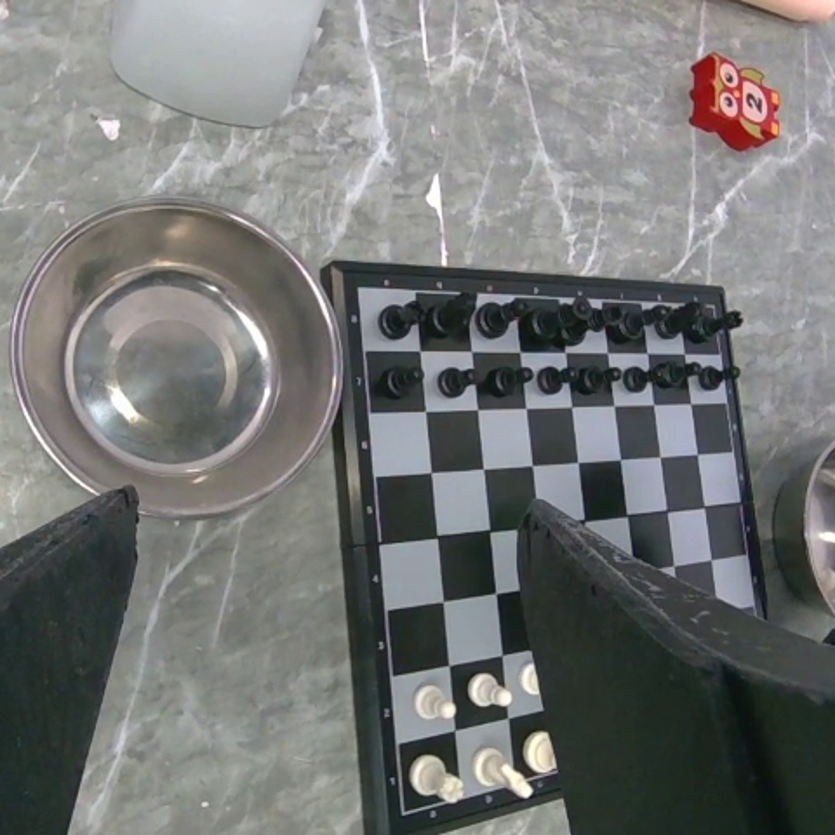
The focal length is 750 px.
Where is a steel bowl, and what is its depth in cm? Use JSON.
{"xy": [176, 357], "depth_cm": 35.2}
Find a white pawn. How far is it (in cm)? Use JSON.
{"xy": [437, 783], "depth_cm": 35.5}
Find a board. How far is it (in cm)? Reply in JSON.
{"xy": [627, 456], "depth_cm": 43.8}
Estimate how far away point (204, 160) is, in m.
0.373
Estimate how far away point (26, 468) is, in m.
0.322
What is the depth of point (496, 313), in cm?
39.8
